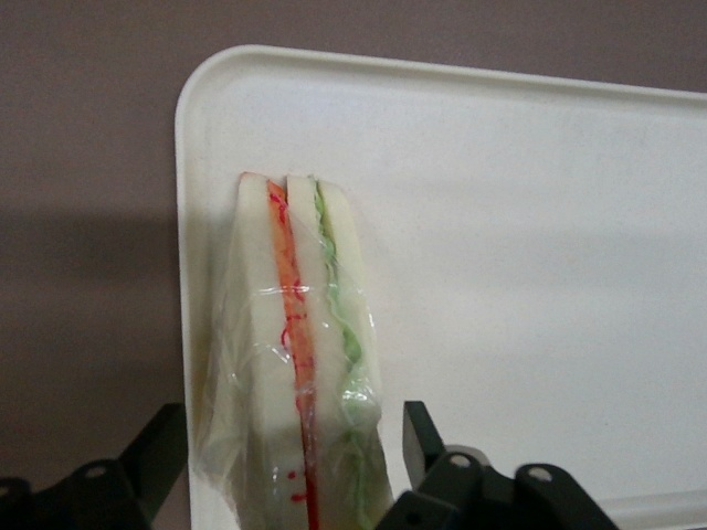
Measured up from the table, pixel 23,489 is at 11.0 cm.
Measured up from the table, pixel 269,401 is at 7.8 cm.
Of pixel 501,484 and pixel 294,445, pixel 294,445 is lower.
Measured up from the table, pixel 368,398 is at 7.8 cm.
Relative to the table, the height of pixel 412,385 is 0.0 cm.
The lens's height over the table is 20.6 cm.
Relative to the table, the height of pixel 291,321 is 6.4 cm.
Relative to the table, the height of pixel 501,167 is 0.0 cm.
